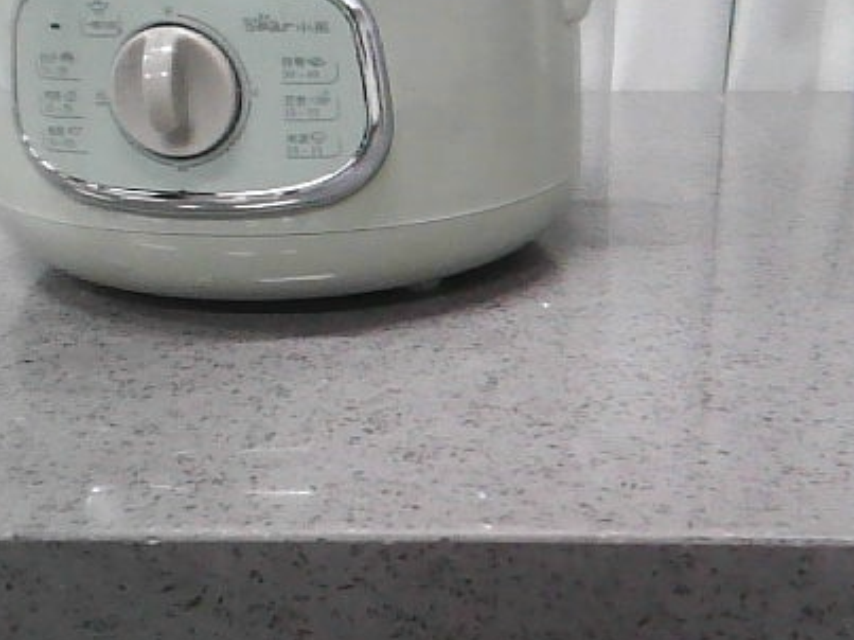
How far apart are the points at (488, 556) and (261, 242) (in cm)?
14.6
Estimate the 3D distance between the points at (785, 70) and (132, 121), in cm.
63.6
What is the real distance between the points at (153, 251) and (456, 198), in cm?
10.3
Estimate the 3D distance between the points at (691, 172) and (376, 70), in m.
0.558
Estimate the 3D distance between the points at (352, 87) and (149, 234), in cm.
8.4
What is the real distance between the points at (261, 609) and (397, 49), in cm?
18.1
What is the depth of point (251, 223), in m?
0.340
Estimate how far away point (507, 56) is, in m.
0.361
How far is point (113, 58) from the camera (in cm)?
32.0
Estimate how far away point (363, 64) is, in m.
0.324
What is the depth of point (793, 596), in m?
0.257
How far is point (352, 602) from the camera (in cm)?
25.8
